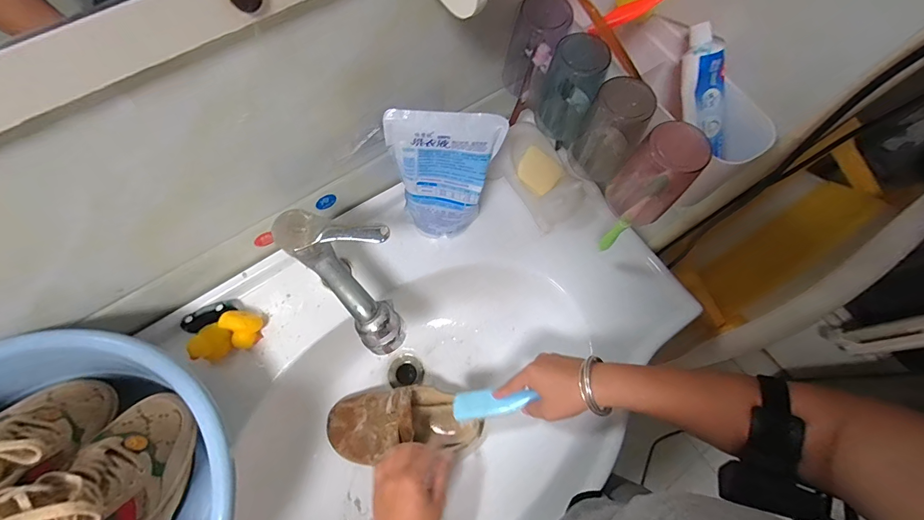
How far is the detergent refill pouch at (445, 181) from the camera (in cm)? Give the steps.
Opposite edges: (445, 111), (445, 236)
True size parallel to the image plane ≈ 15.6 cm
Apparent size = 236 - 111 = 125 px
Focal length ≈ 390 px
Depth = focal length · true size / apparent size = 390 · 15.6 / 125 = 48.7 cm
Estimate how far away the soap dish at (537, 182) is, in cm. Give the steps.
Opposite edges: (508, 131), (574, 213)
True size parallel to the image plane ≈ 15.6 cm
Apparent size = √((574 - 508)² + (213 - 131)²) = 105 px
Depth = focal length · true size / apparent size = 390 · 15.6 / 105 = 57.9 cm
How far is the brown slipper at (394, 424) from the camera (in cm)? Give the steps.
Opposite edges: (327, 438), (483, 420)
True size parallel to the image plane ≈ 23.5 cm
Apparent size = √((483 - 327)² + (438 - 420)²) = 157 px
Depth = focal length · true size / apparent size = 390 · 23.5 / 157 = 58.4 cm
